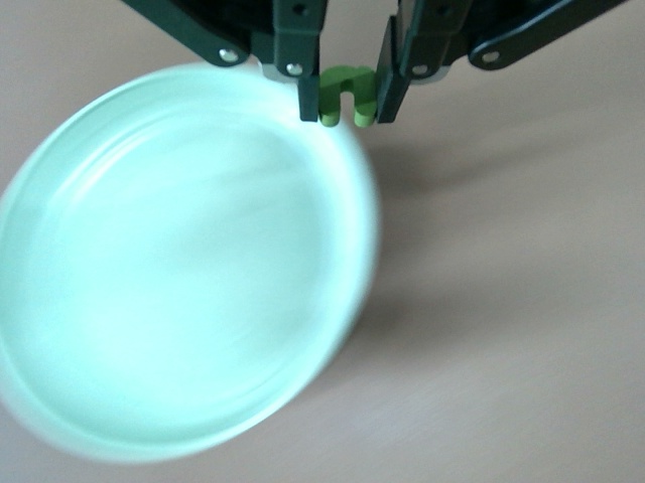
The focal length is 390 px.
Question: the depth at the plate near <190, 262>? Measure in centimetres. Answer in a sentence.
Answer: I'd estimate 20.6 centimeters.

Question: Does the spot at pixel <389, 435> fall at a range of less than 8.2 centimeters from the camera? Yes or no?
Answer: No

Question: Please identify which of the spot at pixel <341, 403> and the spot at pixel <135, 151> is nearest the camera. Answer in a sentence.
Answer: It looks like the spot at pixel <341, 403> is nearer.

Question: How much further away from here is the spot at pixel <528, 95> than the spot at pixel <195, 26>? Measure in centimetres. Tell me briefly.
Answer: Just about 12.1 centimeters.

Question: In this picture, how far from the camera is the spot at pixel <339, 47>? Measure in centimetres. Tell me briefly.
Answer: Estimated at 24.4 centimeters.

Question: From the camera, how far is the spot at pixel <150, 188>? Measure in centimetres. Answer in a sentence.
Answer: It's roughly 22.2 centimeters from the lens.

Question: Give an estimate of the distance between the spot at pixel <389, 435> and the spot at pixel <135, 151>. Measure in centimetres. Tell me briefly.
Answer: Approximately 20.6 centimeters.

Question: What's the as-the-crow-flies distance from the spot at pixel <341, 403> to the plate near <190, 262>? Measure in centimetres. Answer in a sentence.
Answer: The distance is about 10.4 centimeters.

